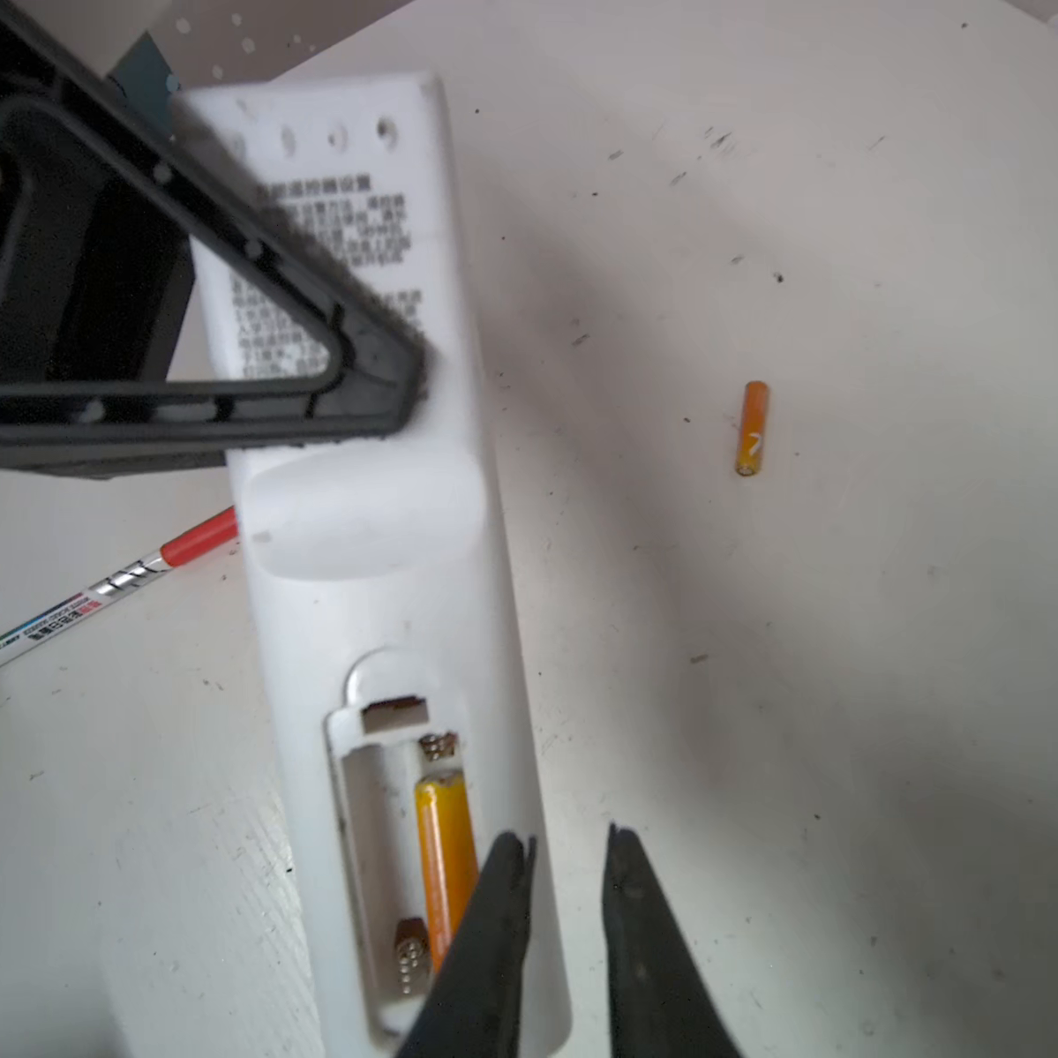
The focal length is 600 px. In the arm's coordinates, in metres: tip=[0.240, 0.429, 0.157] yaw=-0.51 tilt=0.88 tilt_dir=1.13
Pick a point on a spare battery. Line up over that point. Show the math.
Spare battery: pixel (751, 428)
Where the gripper would land: (588, 821)
Gap right in the image ≈ 0.078 m
Gap up in the image ≈ 0.151 m
Image right, in the arm's axes = (cos(yaw), sin(yaw)) = (cos(-0.51), sin(-0.51)) = (0.873, -0.488)
Image up, in the arm's axes = (-sin(yaw), cos(yaw)) = (0.488, 0.873)
Move = gap right × image right + gap up × image up = 0.078 × (0.873, -0.488) + 0.151 × (0.488, 0.873) = (0.142, 0.094) m
Target = tip + move = (0.240, 0.429) + (0.142, 0.094) = (0.382, 0.523) m
Distance to move = √(0.142² + 0.094²) = 0.170 m
Lined up to begin with (within 0.02 m)? 0.170 ≥ 0.02, so no
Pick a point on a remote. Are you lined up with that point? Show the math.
Remote: pixel (380, 549)
Where the gripper would land: (588, 821)
Gap right in the image ≈ -0.032 m
Gap up in the image ≈ 0.046 m
Image right, in the arm's axes = (cos(yaw), sin(yaw)) = (cos(-0.51), sin(-0.51)) = (0.873, -0.488)
Image up, in the arm's axes = (-sin(yaw), cos(yaw)) = (0.488, 0.873)
Move = gap right × image right + gap up × image up = -0.032 × (0.873, -0.488) + 0.046 × (0.488, 0.873) = (-0.005, 0.056) m
Target = tip + move = (0.240, 0.429) + (-0.005, 0.056) = (0.235, 0.485) m
Distance to move = √((-0.005)² + 0.056²) = 0.056 m
Lined up (within 0.02 m)? 0.056 ≥ 0.02, so no
